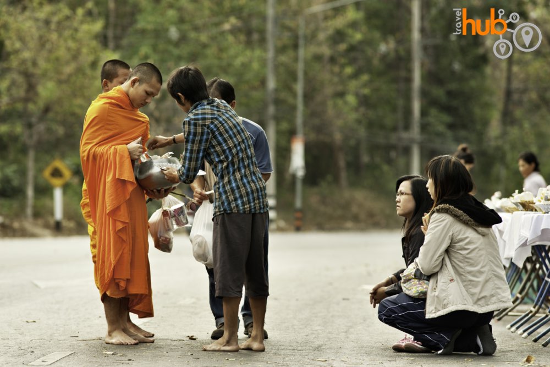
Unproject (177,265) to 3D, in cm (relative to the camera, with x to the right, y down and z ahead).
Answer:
(-156, 131, 2859)

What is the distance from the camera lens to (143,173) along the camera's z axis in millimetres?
13047

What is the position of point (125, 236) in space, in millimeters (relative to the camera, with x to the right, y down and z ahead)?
(-1069, 378, 12836)

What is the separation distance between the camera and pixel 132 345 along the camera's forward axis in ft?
42.6

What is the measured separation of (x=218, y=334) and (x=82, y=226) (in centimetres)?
4190

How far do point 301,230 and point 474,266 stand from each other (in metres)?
52.3

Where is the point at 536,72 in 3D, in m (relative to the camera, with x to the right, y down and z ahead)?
(11.48, -4.85, 78.75)

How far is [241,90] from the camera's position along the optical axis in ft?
243

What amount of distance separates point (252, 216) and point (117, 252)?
996mm

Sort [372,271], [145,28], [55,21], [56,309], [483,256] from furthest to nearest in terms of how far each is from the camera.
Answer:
[145,28]
[55,21]
[372,271]
[56,309]
[483,256]

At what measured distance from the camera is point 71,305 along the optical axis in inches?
710

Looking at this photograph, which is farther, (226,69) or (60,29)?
(226,69)

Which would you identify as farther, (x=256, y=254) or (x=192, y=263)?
(x=192, y=263)

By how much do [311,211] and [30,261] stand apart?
43.8 m

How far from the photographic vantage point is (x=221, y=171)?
41.5 ft

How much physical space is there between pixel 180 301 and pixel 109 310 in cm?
615

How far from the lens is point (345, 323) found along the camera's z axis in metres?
16.4

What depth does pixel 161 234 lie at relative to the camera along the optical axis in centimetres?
1384

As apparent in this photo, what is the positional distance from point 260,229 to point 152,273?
13.2m

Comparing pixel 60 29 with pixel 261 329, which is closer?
pixel 261 329

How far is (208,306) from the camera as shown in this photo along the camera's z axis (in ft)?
60.5

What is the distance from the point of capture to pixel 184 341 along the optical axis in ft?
44.6

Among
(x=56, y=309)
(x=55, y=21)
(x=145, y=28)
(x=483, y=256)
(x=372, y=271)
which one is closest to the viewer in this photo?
(x=483, y=256)
